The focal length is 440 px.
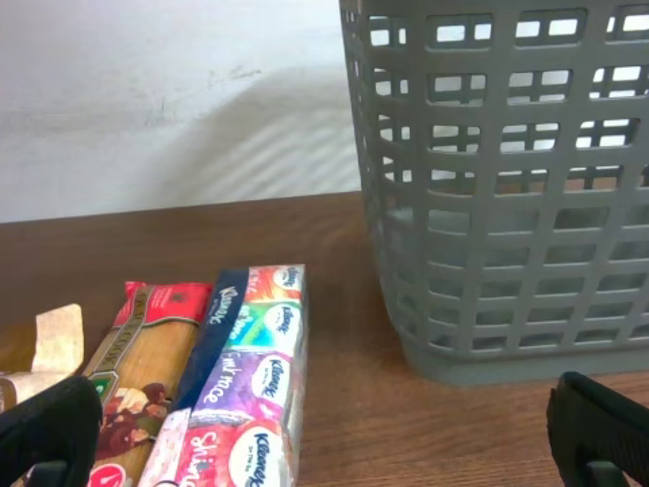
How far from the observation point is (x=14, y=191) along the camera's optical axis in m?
0.600

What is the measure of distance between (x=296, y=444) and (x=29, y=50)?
21.32 inches

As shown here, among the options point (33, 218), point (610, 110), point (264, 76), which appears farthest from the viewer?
point (33, 218)

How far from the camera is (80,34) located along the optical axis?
514 mm

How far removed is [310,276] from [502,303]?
21.6cm

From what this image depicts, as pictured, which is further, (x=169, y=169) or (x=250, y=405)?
(x=169, y=169)

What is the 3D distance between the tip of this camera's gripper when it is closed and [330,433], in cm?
21.1

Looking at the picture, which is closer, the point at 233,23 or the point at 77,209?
the point at 233,23

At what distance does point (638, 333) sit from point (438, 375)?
14.2 cm

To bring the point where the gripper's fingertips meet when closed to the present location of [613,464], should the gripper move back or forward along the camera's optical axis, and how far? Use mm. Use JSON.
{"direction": "back", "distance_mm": 22}

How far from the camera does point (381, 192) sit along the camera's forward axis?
0.257m

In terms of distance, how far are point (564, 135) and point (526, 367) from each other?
0.569 feet

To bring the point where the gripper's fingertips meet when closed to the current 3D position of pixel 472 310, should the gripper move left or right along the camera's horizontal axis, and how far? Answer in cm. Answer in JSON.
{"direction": "right", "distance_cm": 9.2}

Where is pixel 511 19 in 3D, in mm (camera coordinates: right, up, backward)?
(76, 90, -173)

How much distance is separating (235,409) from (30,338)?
0.632ft

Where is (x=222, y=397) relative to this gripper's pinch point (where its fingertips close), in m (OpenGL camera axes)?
(-0.058, -0.051, -0.148)

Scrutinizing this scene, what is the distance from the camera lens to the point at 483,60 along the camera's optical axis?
183 mm

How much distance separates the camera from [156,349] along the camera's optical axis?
1.053 ft

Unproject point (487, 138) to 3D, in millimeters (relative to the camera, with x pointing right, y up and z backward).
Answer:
(77, 49, -204)

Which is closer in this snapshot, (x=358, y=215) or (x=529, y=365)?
(x=529, y=365)

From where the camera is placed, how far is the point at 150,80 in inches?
21.32

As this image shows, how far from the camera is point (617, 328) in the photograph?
0.955 feet

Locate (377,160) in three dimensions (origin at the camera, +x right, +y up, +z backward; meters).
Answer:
(0.030, 0.047, -0.246)

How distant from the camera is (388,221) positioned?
10.57 inches

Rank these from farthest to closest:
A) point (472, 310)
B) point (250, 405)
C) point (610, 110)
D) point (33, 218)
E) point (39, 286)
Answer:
point (33, 218) > point (39, 286) > point (472, 310) > point (250, 405) > point (610, 110)

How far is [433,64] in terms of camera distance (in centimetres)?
18.8

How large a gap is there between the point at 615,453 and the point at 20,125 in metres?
0.674
